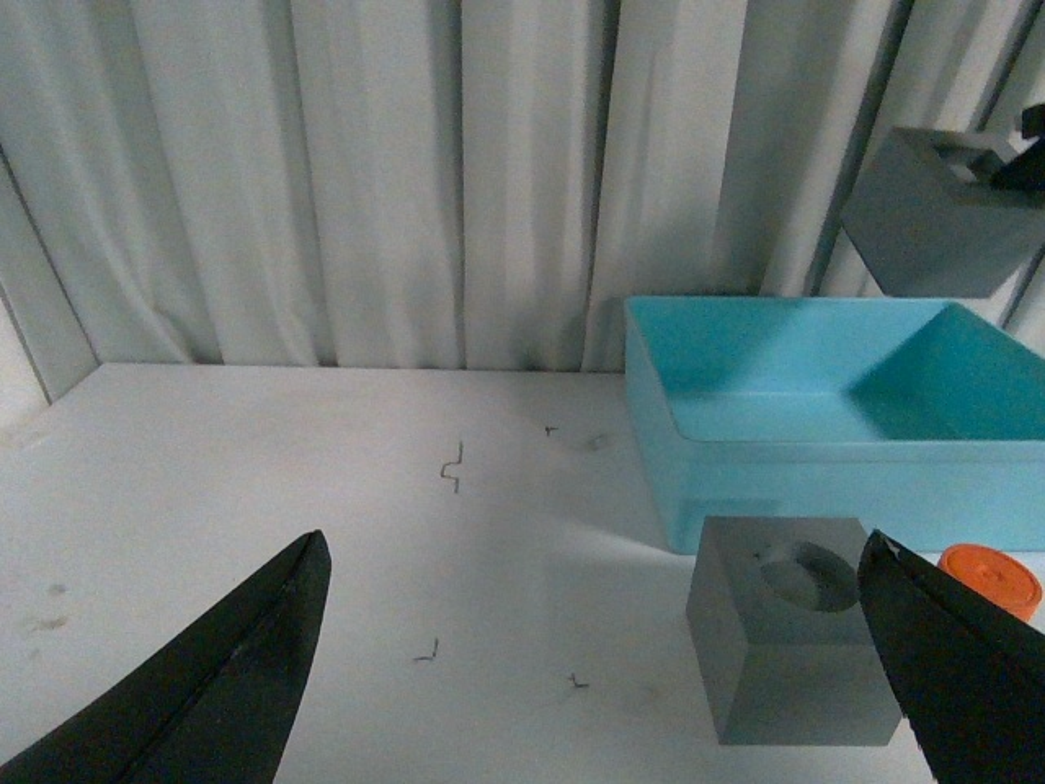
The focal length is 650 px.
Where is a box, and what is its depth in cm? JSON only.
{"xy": [792, 673], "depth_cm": 30.6}
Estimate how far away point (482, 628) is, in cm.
40.4
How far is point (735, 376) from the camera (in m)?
0.641
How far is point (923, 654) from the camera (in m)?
0.085
